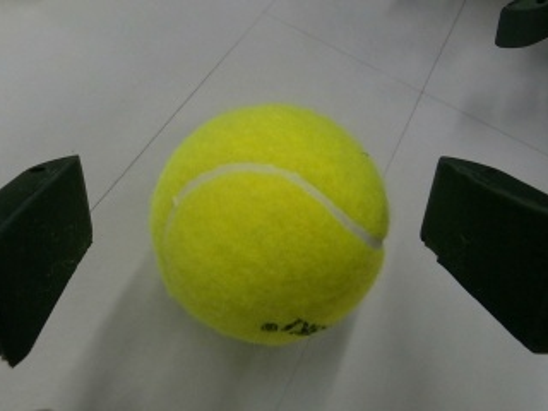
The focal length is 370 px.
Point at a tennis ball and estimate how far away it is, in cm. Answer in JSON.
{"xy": [269, 216], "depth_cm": 7.9}
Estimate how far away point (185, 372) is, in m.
0.120
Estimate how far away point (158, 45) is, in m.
0.179
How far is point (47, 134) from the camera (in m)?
0.151
